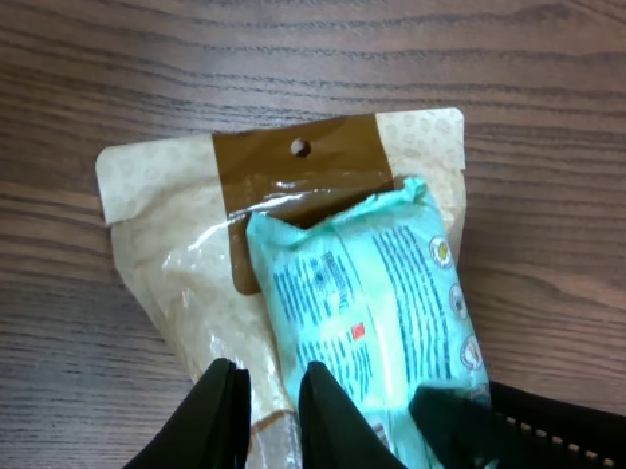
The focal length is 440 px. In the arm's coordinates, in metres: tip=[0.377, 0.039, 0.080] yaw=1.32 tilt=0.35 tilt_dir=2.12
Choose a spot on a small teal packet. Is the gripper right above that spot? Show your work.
Small teal packet: at (357, 275)
Spot straight below the gripper: (215, 276)
Offset right in the picture: about 0.045 m
Offset up in the picture: about 0.005 m
Picture right, in the arm's axes = (cos(yaw), sin(yaw)) = (cos(1.32), sin(1.32)) = (0.248, 0.969)
Picture up, in the arm's axes = (-sin(yaw), cos(yaw)) = (-0.969, 0.248)
Move = offset right * picture right + offset up * picture up = 0.045 * (0.248, 0.969) + 0.005 * (-0.969, 0.248) = (0.006, 0.045) m
Goal = tip + move = (0.377, 0.039) + (0.006, 0.045) = (0.383, 0.084) m
Distance to move = sqrt(0.006^2 + 0.045^2) = 0.045 m
Lined up (within 0.02 m)? 0.045 >= 0.02, so no
